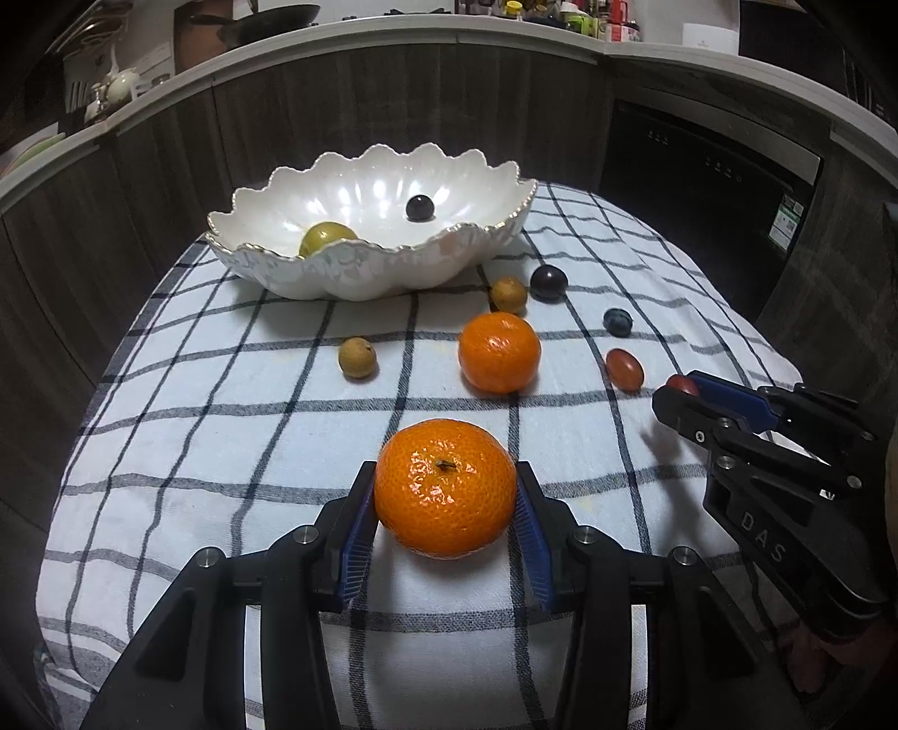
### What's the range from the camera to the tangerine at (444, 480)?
3.6 inches.

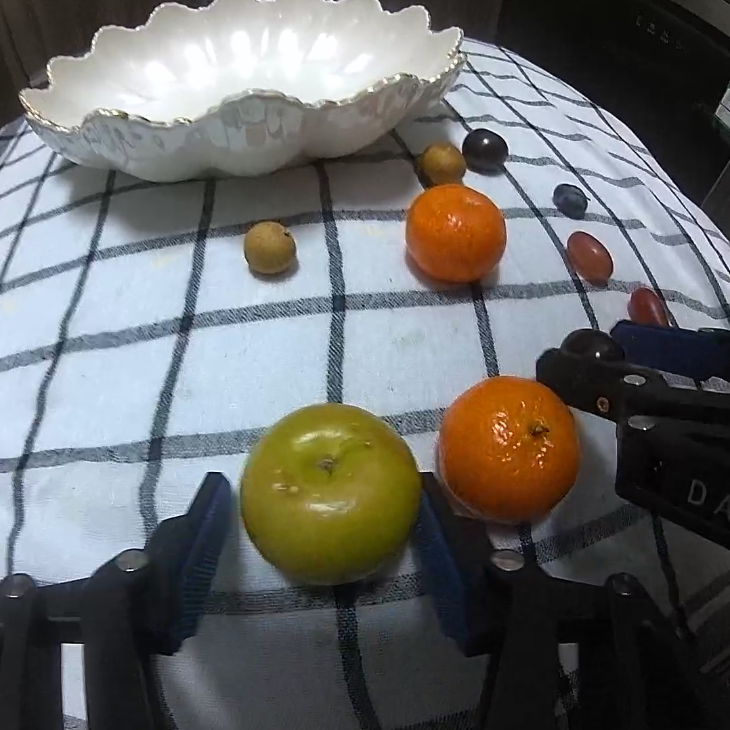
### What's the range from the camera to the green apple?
3.5 inches.

